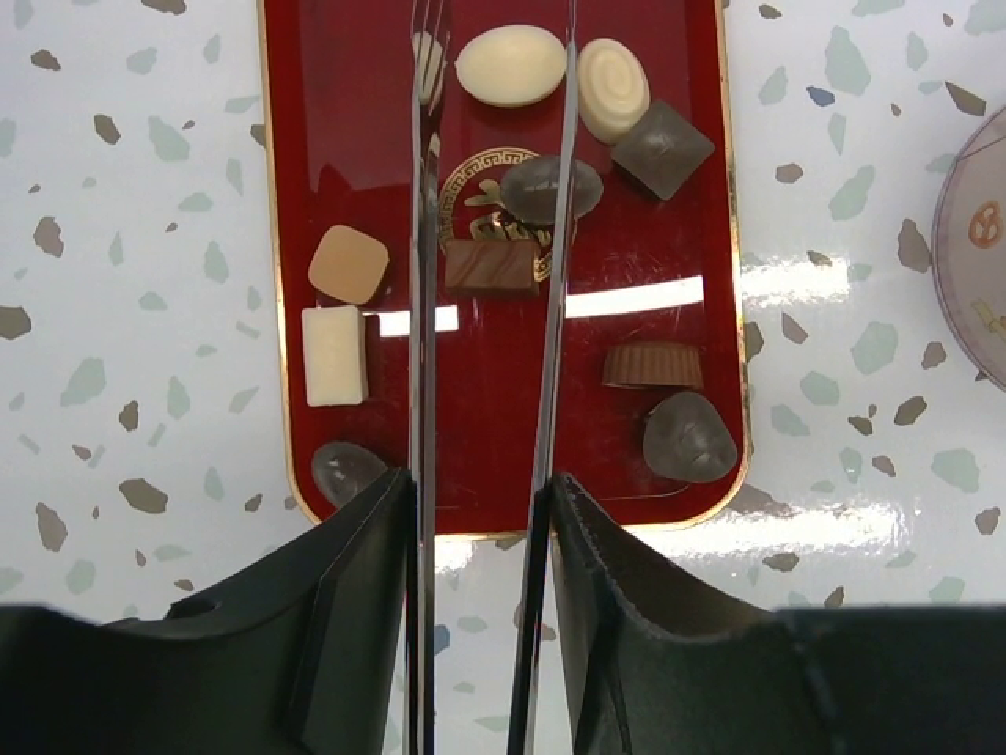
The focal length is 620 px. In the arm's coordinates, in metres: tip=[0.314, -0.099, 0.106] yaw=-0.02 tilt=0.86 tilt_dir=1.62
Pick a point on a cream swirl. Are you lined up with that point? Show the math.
Cream swirl: pixel (612, 92)
Where the gripper would land if lowered vertically: (507, 450)
Gap right in the image ~ 0.039 m
Gap up in the image ~ 0.131 m
Image right, in the arm's axes = (cos(yaw), sin(yaw)) = (cos(-0.02), sin(-0.02)) = (1.000, -0.020)
Image up, in the arm's axes = (-sin(yaw), cos(yaw)) = (0.020, 1.000)
Move = gap right * image right + gap up * image up = 0.039 * (1.000, -0.020) + 0.131 * (0.020, 1.000) = (0.042, 0.130) m
Target = tip + move = (0.314, -0.099) + (0.042, 0.130) = (0.356, 0.031) m
Length of the move = sqrt(0.042**2 + 0.130**2) = 0.137 m
Lined up (within 0.02 m)? 0.137 >= 0.02, so no
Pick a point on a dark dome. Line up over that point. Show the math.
Dark dome: pixel (689, 434)
Where the gripper would land if lowered vertically: (507, 450)
Gap right in the image ~ 0.065 m
Gap up in the image ~ 0.008 m
Image right, in the arm's axes = (cos(yaw), sin(yaw)) = (cos(-0.02), sin(-0.02)) = (1.000, -0.020)
Image up, in the arm's axes = (-sin(yaw), cos(yaw)) = (0.020, 1.000)
Move = gap right * image right + gap up * image up = 0.065 * (1.000, -0.020) + 0.008 * (0.020, 1.000) = (0.065, 0.007) m
Target = tip + move = (0.314, -0.099) + (0.065, 0.007) = (0.379, -0.092) m
Length of the move = sqrt(0.065**2 + 0.007**2) = 0.065 m
Lined up to begin with (within 0.02 m)? 0.065 >= 0.02, so no
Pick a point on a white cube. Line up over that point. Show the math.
White cube: pixel (337, 353)
Where the gripper would land if lowered vertically: (507, 450)
Gap right in the image ~ -0.061 m
Gap up in the image ~ 0.037 m
Image right, in the arm's axes = (cos(yaw), sin(yaw)) = (cos(-0.02), sin(-0.02)) = (1.000, -0.020)
Image up, in the arm's axes = (-sin(yaw), cos(yaw)) = (0.020, 1.000)
Move = gap right * image right + gap up * image up = -0.061 * (1.000, -0.020) + 0.037 * (0.020, 1.000) = (-0.060, 0.038) m
Target = tip + move = (0.314, -0.099) + (-0.060, 0.038) = (0.254, -0.061) m
Length of the move = sqrt((-0.060)**2 + 0.038**2) = 0.071 m
Lined up to begin with (within 0.02 m)? 0.071 >= 0.02, so no
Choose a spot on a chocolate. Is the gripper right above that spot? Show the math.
Chocolate: pixel (491, 266)
Where the gripper would land if lowered vertically: (507, 450)
Gap right in the image ~ -0.004 m
Gap up in the image ~ 0.068 m
Image right, in the arm's axes = (cos(yaw), sin(yaw)) = (cos(-0.02), sin(-0.02)) = (1.000, -0.020)
Image up, in the arm's axes = (-sin(yaw), cos(yaw)) = (0.020, 1.000)
Move = gap right * image right + gap up * image up = -0.004 * (1.000, -0.020) + 0.068 * (0.020, 1.000) = (-0.003, 0.068) m
Target = tip + move = (0.314, -0.099) + (-0.003, 0.068) = (0.311, -0.031) m
Length of the move = sqrt((-0.003)**2 + 0.068**2) = 0.068 m
Lined up (within 0.02 m)? 0.068 >= 0.02, so no
